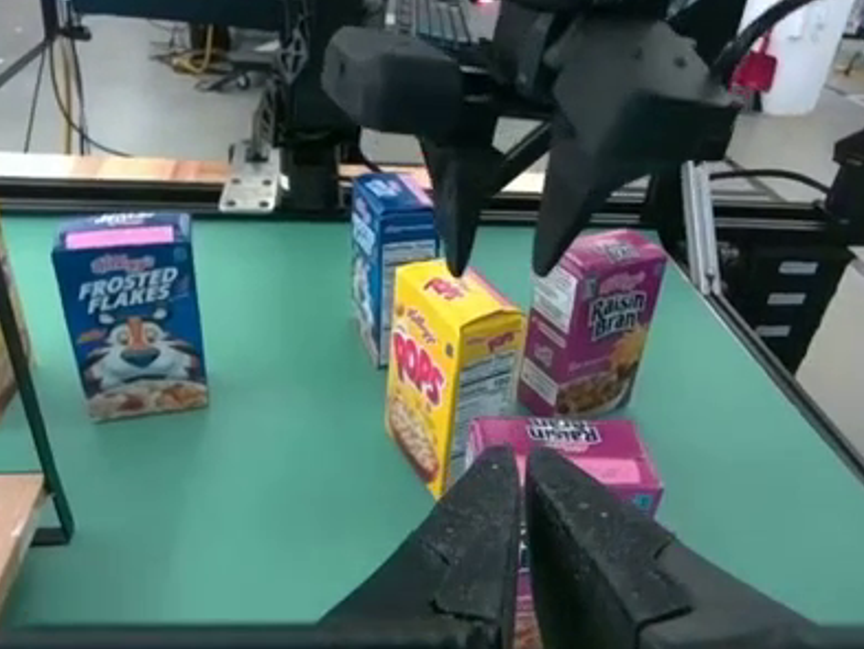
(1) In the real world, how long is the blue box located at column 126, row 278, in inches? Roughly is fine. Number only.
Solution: 5
